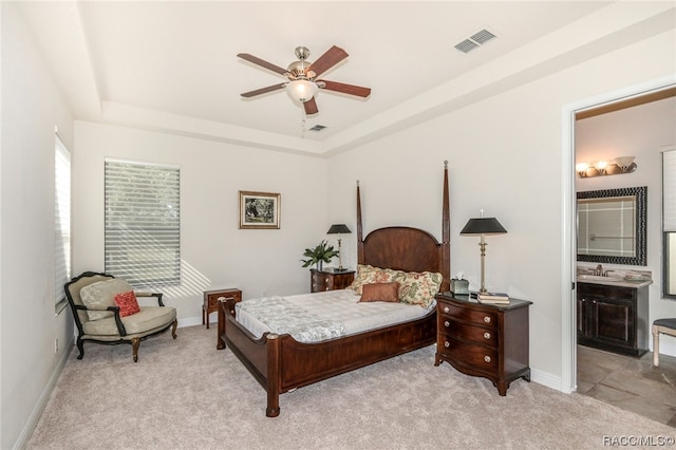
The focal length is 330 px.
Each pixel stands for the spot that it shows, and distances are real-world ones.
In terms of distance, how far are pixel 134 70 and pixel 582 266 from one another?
6307 mm

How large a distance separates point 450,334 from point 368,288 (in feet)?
3.80

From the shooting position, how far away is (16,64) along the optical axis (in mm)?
2268

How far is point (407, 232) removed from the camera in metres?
4.79

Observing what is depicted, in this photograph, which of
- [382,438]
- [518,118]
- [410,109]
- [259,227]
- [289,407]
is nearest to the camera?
[382,438]

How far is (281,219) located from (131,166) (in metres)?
2.55

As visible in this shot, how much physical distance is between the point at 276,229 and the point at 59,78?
369 cm

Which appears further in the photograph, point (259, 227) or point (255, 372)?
point (259, 227)

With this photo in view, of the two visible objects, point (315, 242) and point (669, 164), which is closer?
point (669, 164)

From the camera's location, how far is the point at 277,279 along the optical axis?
6246 mm

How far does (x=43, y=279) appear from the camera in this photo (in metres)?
3.00

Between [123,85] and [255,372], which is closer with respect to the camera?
[255,372]

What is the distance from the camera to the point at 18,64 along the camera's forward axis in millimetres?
2305

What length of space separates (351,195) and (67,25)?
440 cm

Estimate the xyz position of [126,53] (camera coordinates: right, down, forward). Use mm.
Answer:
(-2043, -1656, 3168)

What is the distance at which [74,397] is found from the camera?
117 inches

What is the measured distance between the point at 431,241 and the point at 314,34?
9.34 ft

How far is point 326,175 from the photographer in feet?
22.5

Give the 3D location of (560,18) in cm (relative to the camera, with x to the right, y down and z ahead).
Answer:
(181, -169, 268)

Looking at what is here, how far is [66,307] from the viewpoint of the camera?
4.00m

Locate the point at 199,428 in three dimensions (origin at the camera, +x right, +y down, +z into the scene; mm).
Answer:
(-1078, 1578, 2549)

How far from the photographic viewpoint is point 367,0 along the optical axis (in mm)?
2477

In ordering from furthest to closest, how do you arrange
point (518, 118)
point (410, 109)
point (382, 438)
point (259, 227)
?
1. point (259, 227)
2. point (410, 109)
3. point (518, 118)
4. point (382, 438)
